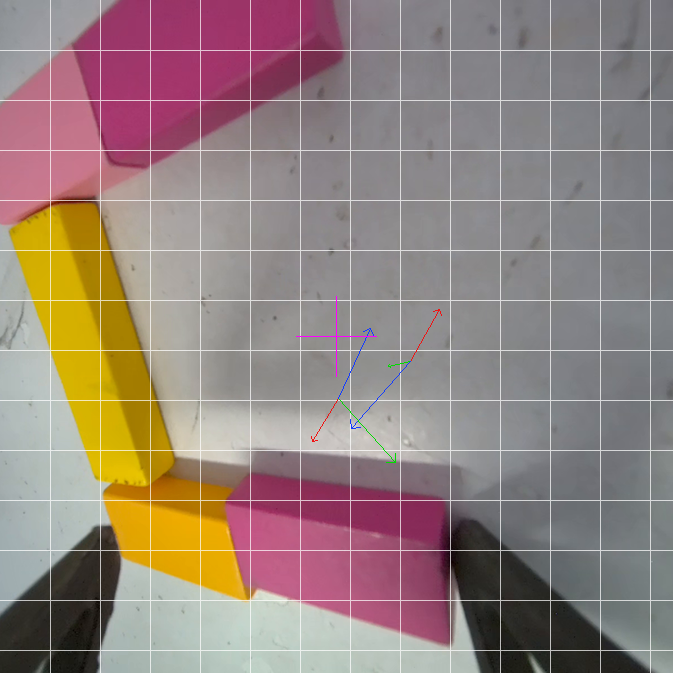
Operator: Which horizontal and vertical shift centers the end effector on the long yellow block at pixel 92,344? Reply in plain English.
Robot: 63 millimetres left and 29 millimetres up in the tool frame.
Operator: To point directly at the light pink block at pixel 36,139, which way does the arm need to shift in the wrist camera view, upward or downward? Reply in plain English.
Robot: Up in the wrist-cam view.
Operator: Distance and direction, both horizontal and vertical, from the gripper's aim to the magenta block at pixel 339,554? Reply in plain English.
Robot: Move 14 millimetres right and 5 millimetres down to align with the magenta block at pixel 339,554.
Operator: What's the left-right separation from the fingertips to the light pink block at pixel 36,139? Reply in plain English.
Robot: 72 millimetres left, more or less.
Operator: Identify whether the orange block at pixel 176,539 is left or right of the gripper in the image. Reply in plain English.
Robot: It's left for the orange block at pixel 176,539.
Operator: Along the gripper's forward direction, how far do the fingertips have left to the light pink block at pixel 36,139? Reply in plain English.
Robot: I'd say 57 millimetres.
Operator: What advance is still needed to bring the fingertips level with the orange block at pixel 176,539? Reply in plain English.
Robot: Roughly 22 millimetres.
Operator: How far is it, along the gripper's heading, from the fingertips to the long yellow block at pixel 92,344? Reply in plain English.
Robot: Something like 45 millimetres.
